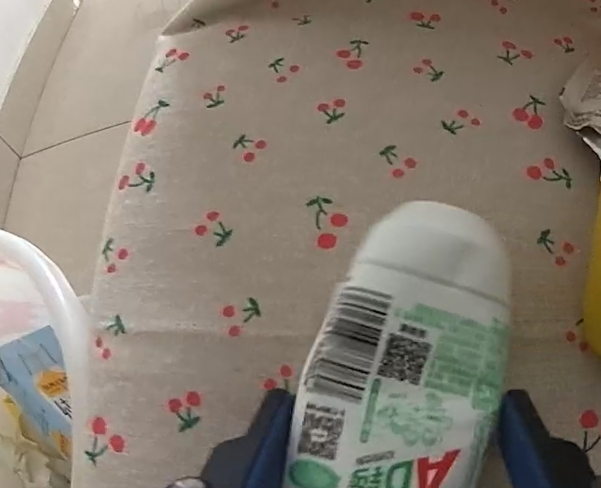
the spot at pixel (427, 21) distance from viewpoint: 19 cm
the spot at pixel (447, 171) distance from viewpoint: 15 cm
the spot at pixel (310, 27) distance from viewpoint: 19 cm
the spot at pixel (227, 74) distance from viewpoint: 18 cm
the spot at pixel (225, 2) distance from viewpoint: 20 cm
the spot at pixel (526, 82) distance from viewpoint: 17 cm
